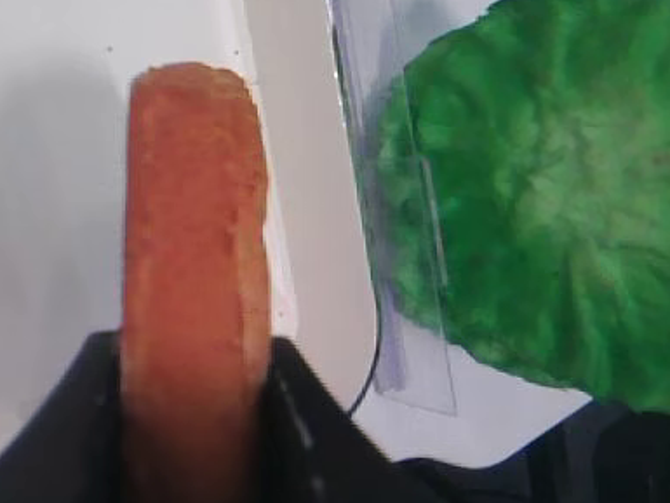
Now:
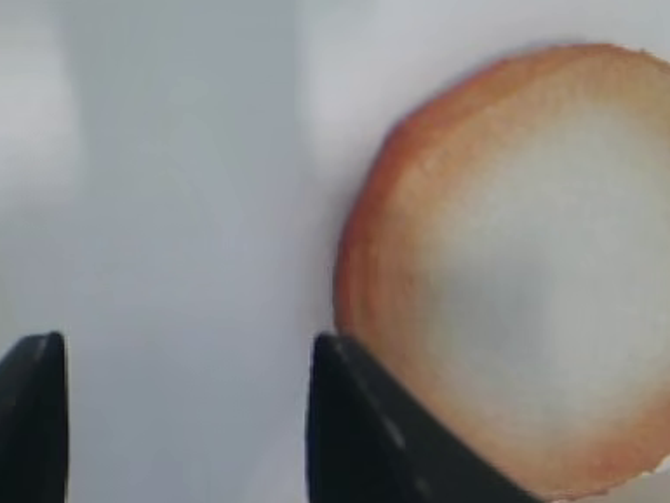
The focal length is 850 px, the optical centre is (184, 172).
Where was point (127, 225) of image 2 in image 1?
out of view
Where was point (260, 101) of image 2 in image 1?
out of view
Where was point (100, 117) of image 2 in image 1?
out of view
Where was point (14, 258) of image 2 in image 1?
out of view
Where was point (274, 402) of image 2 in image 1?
out of view
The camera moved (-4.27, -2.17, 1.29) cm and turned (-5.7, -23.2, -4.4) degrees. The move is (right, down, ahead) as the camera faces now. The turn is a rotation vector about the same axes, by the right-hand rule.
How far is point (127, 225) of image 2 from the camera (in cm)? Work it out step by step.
Same point in image 1: out of view, so can't triangulate
Depth ≈ 17.1 cm
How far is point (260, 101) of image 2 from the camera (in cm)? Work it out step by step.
Same point in image 1: out of view, so can't triangulate
Depth ≈ 17.1 cm
